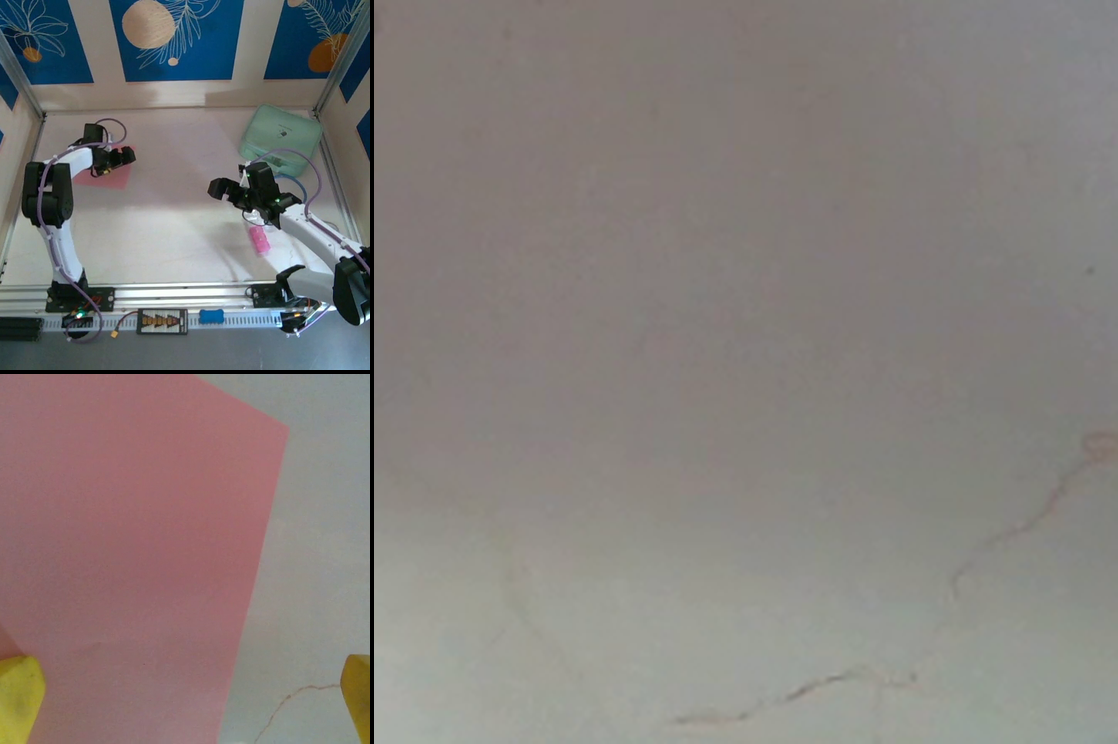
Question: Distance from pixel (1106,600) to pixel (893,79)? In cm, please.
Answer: ~8.1 cm

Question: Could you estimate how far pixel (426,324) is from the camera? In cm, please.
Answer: It's roughly 25.3 cm from the lens.

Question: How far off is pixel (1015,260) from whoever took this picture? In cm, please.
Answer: 19.7 cm from the camera.

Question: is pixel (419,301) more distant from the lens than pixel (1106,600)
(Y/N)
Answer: Y

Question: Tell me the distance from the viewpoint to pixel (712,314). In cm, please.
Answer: It's about 22.1 cm away.

